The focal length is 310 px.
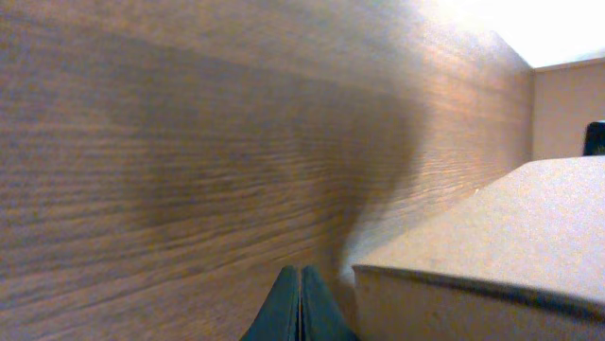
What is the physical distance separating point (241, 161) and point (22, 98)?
8.6cm

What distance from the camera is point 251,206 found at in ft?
0.533

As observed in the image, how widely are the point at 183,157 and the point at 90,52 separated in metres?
0.051

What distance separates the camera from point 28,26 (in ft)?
0.324

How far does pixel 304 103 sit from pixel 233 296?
4.57 inches

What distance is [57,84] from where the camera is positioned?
0.104 m

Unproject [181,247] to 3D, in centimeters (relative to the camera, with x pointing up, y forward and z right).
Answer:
(-3.4, 13.6, -5.4)

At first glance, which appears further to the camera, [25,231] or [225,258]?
[225,258]

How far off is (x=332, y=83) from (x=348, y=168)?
60 millimetres

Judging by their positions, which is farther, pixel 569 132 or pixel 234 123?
pixel 569 132

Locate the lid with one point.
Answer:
[492, 247]

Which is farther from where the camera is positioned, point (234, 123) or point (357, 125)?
point (357, 125)

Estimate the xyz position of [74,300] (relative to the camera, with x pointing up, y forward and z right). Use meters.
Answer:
(-0.046, 0.109, -0.082)

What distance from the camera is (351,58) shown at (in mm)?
220

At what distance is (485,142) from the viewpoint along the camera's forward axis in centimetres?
46.1

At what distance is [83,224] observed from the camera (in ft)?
0.362

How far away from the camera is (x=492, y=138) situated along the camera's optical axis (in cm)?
49.0

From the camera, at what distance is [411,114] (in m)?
0.287
